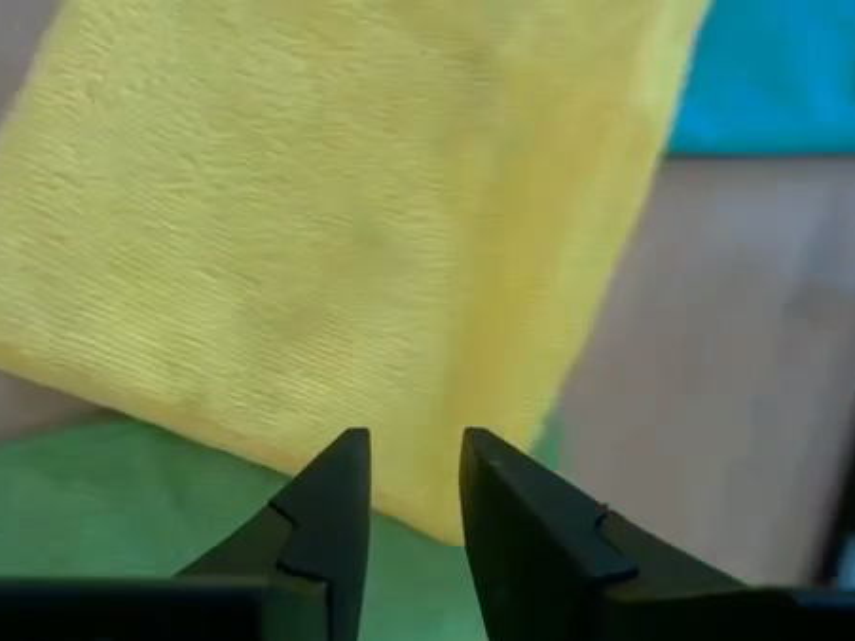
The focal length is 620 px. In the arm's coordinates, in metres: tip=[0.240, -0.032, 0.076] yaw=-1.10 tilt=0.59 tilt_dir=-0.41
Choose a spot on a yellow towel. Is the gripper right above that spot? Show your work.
Yellow towel: pixel (300, 215)
Where the gripper would land: (269, 416)
Error right in the picture ≈ 0.011 m
Error up in the picture ≈ 0.061 m
Picture right, in the arm's axes = (cos(yaw), sin(yaw)) = (cos(-1.10), sin(-1.10)) = (0.454, -0.891)
Picture up, in the arm's axes = (-sin(yaw), cos(yaw)) = (0.891, 0.454)
Move = error right × picture right + error up × picture up = 0.011 × (0.454, -0.891) + 0.061 × (0.891, 0.454) = (0.059, 0.018) m
Goal = tip + move = (0.240, -0.032) + (0.059, 0.018) = (0.299, -0.014) m
Distance to move = √(0.059² + 0.018²) = 0.062 m
Lined up (within 0.02 m)? 0.062 ≥ 0.02, so no
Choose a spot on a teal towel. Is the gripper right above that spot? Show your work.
Teal towel: pixel (821, 74)
Where the gripper would land: (269, 416)
Error right in the picture ≈ 0.277 m
Error up in the picture ≈ 0.155 m
Picture right, in the arm's axes = (cos(yaw), sin(yaw)) = (cos(-1.10), sin(-1.10)) = (0.454, -0.891)
Picture up, in the arm's axes = (-sin(yaw), cos(yaw)) = (0.891, 0.454)
Move = error right × picture right + error up × picture up = 0.277 × (0.454, -0.891) + 0.155 × (0.891, 0.454) = (0.264, -0.176) m
Goal = tip + move = (0.240, -0.032) + (0.264, -0.176) = (0.504, -0.208) m
Distance to move = √(0.264² + (-0.176)²) = 0.317 m
Lined up (within 0.02 m)? 0.317 ≥ 0.02, so no
